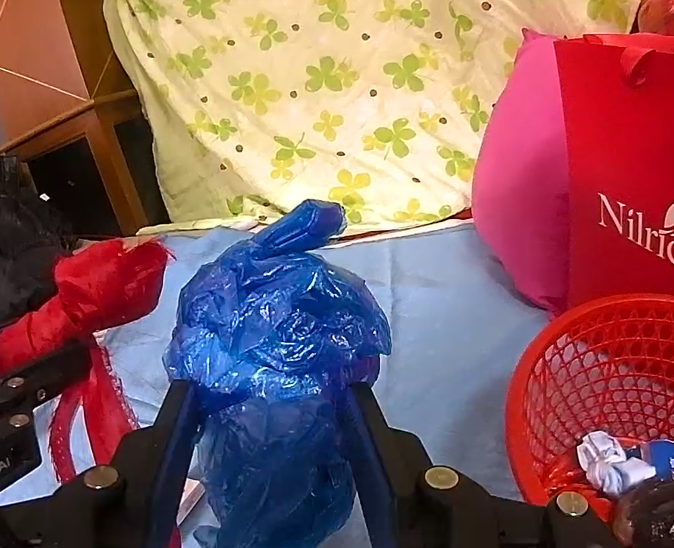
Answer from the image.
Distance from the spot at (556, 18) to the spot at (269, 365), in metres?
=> Estimated: 0.763 m.
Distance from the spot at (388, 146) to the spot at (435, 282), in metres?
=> Estimated: 0.451 m.
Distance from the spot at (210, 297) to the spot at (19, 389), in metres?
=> Estimated: 0.084 m.
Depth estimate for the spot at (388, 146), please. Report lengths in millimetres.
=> Roughly 1000 mm from the viewpoint.
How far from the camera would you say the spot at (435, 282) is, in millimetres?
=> Roughly 666 mm from the viewpoint.
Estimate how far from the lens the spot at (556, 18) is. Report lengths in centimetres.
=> The depth is 59.8 cm.
